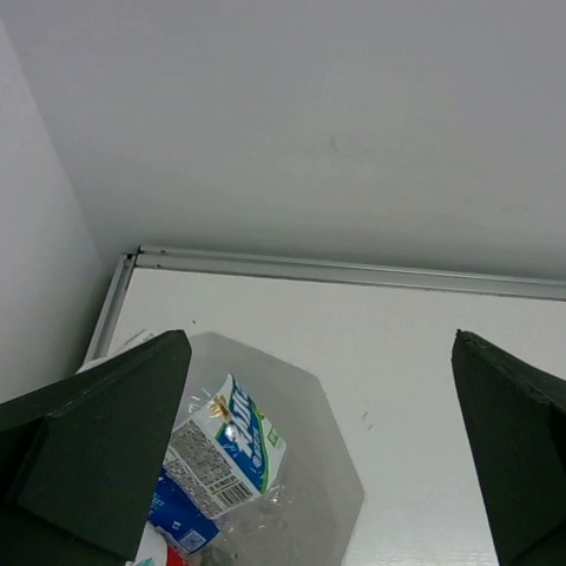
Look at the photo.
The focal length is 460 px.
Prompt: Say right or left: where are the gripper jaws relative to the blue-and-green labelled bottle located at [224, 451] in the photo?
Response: Right

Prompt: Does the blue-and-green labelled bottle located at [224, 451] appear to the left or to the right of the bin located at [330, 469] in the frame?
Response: Left

